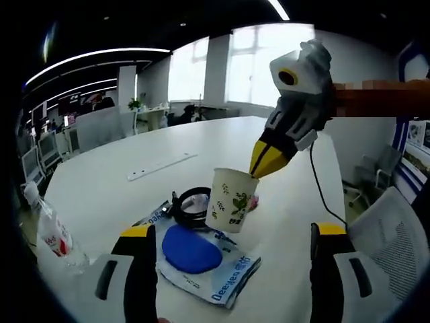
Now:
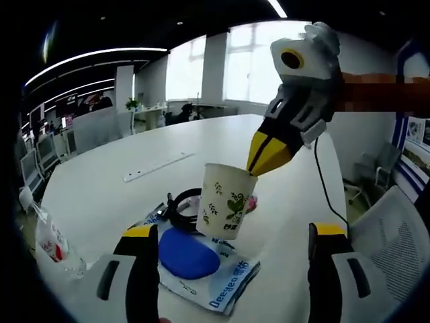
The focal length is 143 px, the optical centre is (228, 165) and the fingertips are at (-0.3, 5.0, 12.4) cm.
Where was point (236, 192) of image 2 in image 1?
[240, 192]
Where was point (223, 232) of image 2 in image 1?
[228, 226]
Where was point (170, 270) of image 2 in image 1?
[175, 265]
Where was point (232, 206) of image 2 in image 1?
[236, 204]
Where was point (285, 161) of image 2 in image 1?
[282, 165]
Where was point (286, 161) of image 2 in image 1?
[282, 166]
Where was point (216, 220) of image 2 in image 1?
[223, 215]
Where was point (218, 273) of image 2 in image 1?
[221, 267]
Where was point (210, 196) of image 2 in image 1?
[218, 195]
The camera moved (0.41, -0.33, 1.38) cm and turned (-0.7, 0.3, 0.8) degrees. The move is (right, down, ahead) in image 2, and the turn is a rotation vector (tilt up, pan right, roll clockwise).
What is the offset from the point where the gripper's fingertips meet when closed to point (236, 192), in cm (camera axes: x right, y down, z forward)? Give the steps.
Match in image 1: (240, 192)
Lens distortion: small
Without the rotation = (240, 192) rotated by (0.7, -0.3, -0.8) degrees = (240, 190)
Shift in x = 240 − 236 = 4 px, too small to triangulate
Depth by eye ≈ 14.7 cm
Right of the camera = (x − centre x) × depth ÷ focal length = (236 − 228) × 14.7 ÷ 143 = 0.8 cm
Down from the camera = (y − centre y) × depth ÷ focal length = (192 − 165) × 14.7 ÷ 143 = 2.8 cm
From the fingertips = (right, down, depth) − fingertips = (0.8, 2.8, 14.7) − (-0.3, 5.0, 12.4) = (1.1, -2.2, 2.3) cm
Would the fingertips close on that exact spot? no
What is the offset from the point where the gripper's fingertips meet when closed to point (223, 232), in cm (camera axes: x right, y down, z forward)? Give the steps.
Match in image 1: (228, 226)
Lens distortion: small
Without the rotation = (228, 226) rotated by (0.7, -0.3, -0.8) degrees = (228, 224)
Shift in y = 224 − 232 = -8 px, too small to triangulate
Depth by eye ≈ 14.7 cm
Right of the camera ≈ -0.6 cm
Down from the camera ≈ 7.4 cm
From the fingertips = (right, down, depth) − fingertips = (-0.6, 7.4, 14.7) − (-0.3, 5.0, 12.4) = (-0.3, 2.4, 2.3) cm
Would the fingertips close on that exact spot? no
